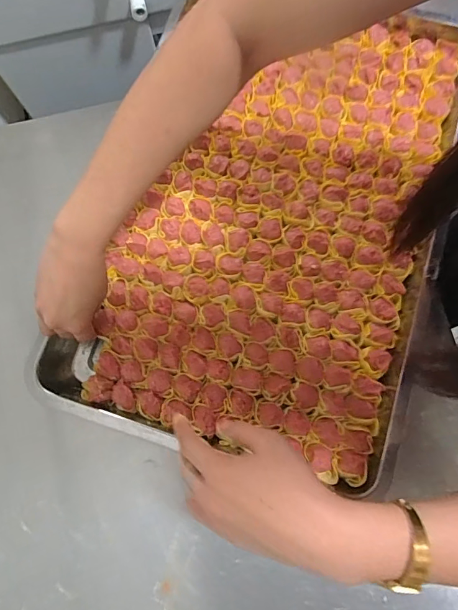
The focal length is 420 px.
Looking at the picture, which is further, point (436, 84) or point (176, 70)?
point (436, 84)

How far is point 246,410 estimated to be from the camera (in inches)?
17.33

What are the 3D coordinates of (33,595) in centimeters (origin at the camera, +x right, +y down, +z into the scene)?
(-20.1, 29.9, 43.4)

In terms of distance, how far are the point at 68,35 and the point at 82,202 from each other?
1.580 ft

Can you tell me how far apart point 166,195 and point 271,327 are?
0.202 meters

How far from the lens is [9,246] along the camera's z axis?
0.528m

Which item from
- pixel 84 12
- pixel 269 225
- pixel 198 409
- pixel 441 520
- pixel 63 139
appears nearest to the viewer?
pixel 441 520

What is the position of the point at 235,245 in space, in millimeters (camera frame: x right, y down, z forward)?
(8, -70, 485)

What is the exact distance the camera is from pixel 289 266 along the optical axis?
1.565 ft

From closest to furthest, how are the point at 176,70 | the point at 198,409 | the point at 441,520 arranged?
1. the point at 441,520
2. the point at 176,70
3. the point at 198,409

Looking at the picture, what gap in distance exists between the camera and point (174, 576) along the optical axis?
1.437ft

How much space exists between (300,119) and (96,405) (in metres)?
0.412

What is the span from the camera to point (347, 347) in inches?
17.94

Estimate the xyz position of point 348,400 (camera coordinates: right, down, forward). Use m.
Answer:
(0.124, 0.100, 0.443)

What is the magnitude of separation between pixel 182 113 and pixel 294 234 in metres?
0.205

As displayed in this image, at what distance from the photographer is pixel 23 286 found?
519 mm

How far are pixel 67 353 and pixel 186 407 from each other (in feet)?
0.510

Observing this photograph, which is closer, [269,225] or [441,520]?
[441,520]

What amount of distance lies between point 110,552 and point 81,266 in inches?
11.89

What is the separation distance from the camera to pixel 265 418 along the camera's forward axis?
0.439m

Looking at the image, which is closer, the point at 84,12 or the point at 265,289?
the point at 265,289

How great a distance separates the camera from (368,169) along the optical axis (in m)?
0.496

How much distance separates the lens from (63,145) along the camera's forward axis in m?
0.547
